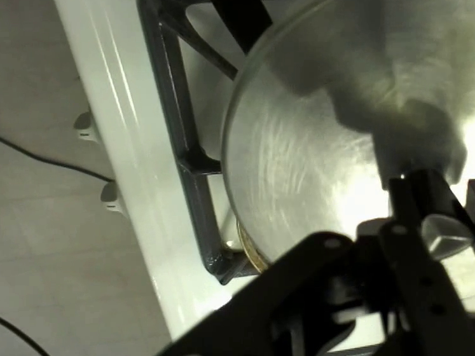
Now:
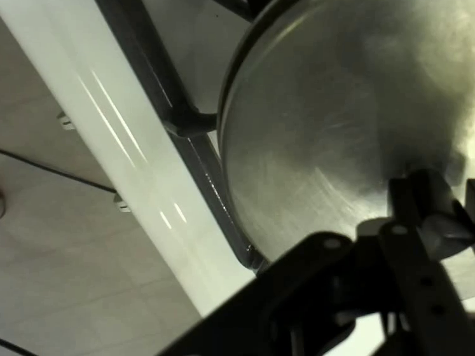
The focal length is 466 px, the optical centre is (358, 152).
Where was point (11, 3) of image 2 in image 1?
[87, 58]
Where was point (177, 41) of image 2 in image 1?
[200, 99]
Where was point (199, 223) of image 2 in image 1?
[181, 232]
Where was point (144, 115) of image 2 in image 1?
[162, 148]
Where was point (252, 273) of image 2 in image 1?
[211, 275]
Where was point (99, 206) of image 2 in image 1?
[14, 169]
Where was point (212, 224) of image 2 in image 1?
[191, 234]
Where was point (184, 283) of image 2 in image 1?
[154, 276]
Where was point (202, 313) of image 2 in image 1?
[162, 301]
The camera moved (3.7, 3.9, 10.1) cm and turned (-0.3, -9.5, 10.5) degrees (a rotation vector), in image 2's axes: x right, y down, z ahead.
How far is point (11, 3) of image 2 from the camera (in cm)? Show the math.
In image 1: (87, 58)
Lens distortion: small
With the camera's turn undone = (87, 58) rotated by (0.3, 9.5, -10.5) degrees = (170, 103)
Parallax in x = 170 - 11 = 159 px
Pixels from centre = 170 - 358 = -188 px
Depth = (focal length · move right - pixels from centre · move ahead) / parallax = (466 · 3.7 - (-188) · 10.1) / 159 = (1724.2 - (-1898.8)) / 159 = 3623 / 159 = 22.8 cm
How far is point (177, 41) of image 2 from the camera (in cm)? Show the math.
In image 1: (200, 99)
Lens distortion: small
With the camera's turn undone = (200, 99) rotated by (0.3, 9.5, -10.5) degrees = (275, 120)
Parallax in x = 275 - 177 = 98 px
Pixels from centre = 275 - 358 = -83 px
Depth = (focal length · move right - pixels from centre · move ahead) / parallax = (466 · 3.7 - (-83) · 10.1) / 98 = (1724.2 - (-838.3)) / 98 = 2562.5 / 98 = 26.1 cm
